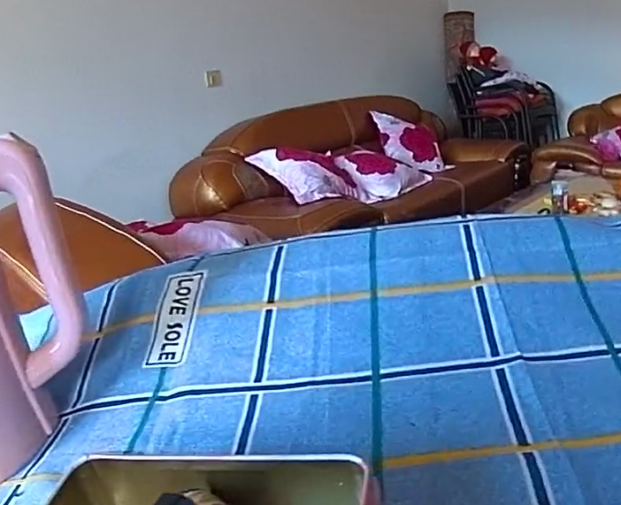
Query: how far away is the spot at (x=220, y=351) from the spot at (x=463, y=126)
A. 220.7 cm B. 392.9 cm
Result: B. 392.9 cm
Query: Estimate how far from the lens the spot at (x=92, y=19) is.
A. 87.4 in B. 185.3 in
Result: A. 87.4 in
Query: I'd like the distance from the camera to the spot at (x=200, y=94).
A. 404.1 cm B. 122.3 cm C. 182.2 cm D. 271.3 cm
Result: D. 271.3 cm
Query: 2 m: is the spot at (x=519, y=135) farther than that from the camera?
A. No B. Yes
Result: B. Yes
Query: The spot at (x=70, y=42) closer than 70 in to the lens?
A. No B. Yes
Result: A. No
